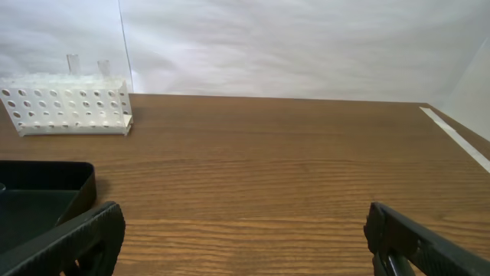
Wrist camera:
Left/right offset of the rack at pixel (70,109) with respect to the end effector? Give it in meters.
Left: 0.311 m
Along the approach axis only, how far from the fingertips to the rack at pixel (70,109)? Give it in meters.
Roughly 0.286 m
